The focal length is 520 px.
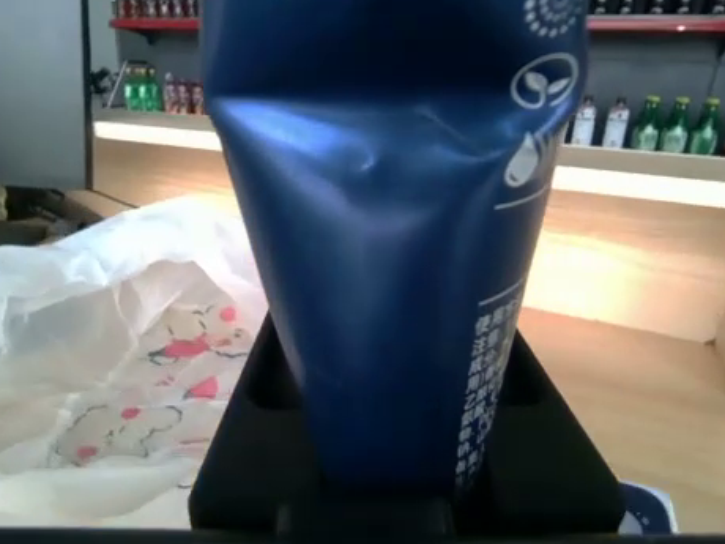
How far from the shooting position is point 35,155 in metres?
0.62

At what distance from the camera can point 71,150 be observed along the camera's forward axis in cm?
61.3

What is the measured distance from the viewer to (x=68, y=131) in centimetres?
61.1

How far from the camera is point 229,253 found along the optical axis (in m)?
0.44
